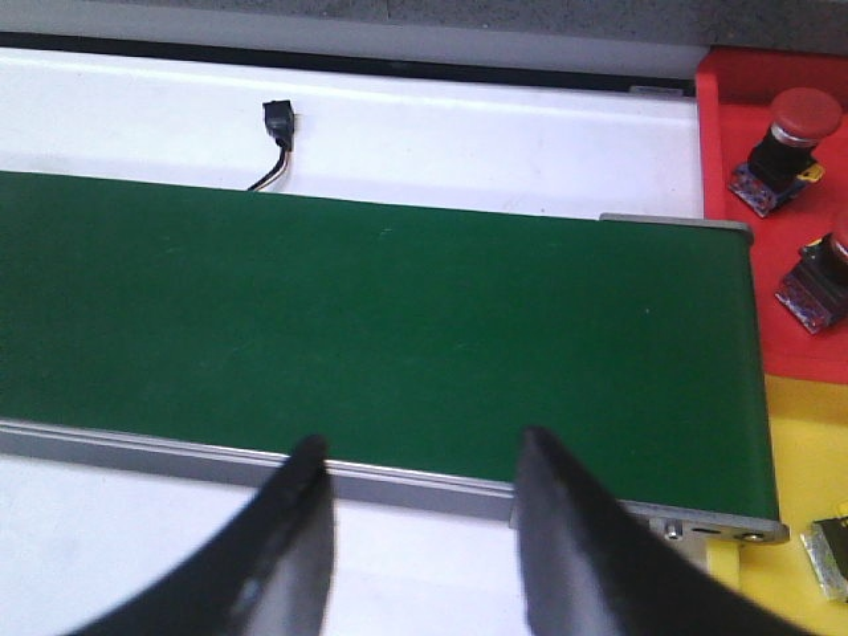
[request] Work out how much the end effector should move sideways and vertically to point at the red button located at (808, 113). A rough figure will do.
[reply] right 22 centimetres / up 4 centimetres
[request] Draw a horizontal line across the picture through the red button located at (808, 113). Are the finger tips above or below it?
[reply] below
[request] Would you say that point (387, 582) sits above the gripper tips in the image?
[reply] no
